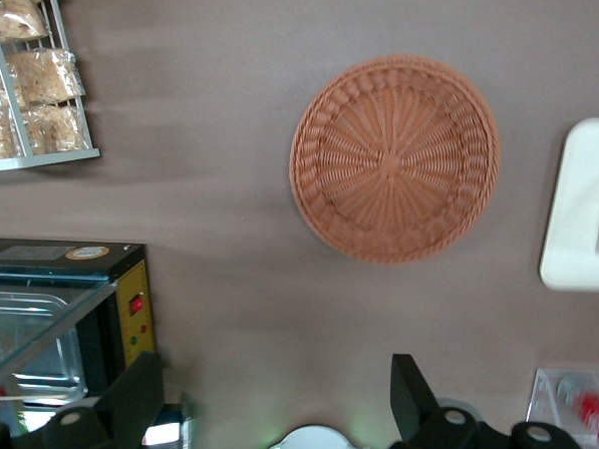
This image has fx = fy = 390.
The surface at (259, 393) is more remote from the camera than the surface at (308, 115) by 195 mm.
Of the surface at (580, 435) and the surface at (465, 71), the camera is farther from the surface at (580, 435).
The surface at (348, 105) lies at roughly 570 mm from the camera.
